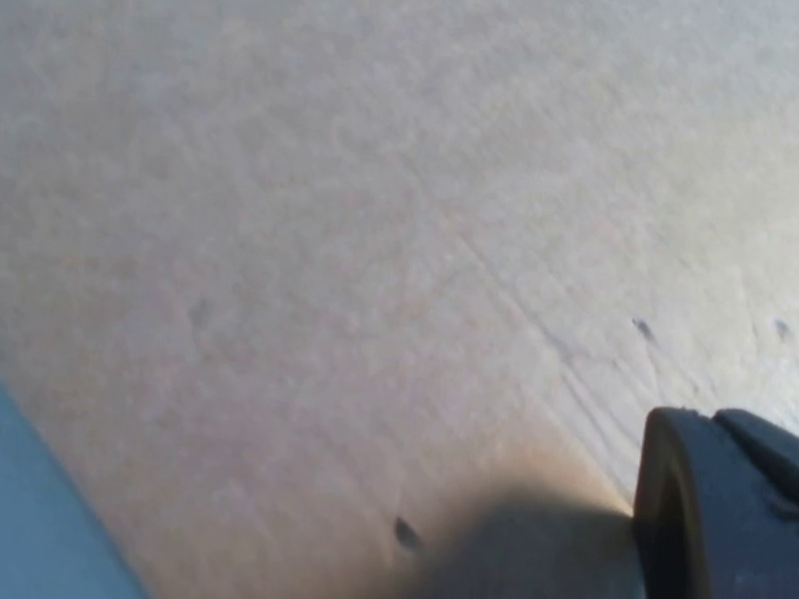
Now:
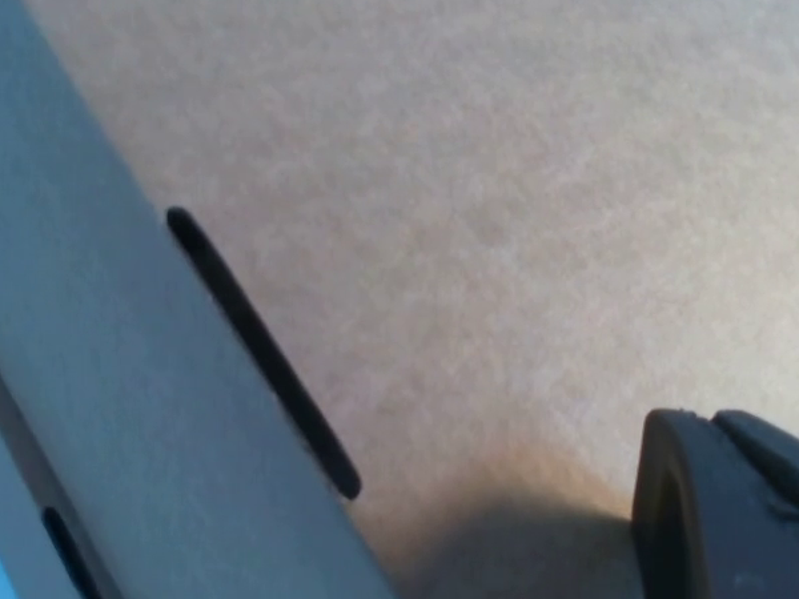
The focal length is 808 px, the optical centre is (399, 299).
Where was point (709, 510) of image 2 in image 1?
on the gripper
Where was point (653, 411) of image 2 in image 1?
on the gripper
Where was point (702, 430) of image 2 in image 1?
on the gripper
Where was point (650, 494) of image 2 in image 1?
on the gripper
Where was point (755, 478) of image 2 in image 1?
on the gripper
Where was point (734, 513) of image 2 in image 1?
on the gripper
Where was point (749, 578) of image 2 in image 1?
on the gripper
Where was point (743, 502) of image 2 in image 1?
on the gripper
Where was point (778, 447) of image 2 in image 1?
on the gripper
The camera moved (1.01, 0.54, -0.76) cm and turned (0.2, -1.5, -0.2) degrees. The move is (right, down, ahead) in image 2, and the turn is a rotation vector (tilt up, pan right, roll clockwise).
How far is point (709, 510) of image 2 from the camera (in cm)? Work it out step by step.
In image 1: it moves with the camera, so can't triangulate
Estimated depth: about 8.6 cm
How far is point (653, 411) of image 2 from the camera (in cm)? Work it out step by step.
In image 1: it moves with the camera, so can't triangulate
Estimated depth: about 11.8 cm
